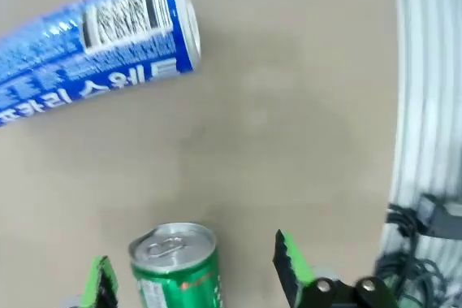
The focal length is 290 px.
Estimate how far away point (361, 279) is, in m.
0.096
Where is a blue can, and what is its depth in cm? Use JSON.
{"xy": [81, 49], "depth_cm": 11.4}
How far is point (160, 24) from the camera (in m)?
0.109
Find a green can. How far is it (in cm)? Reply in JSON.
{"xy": [179, 296], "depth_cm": 15.3}
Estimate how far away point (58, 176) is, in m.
0.197
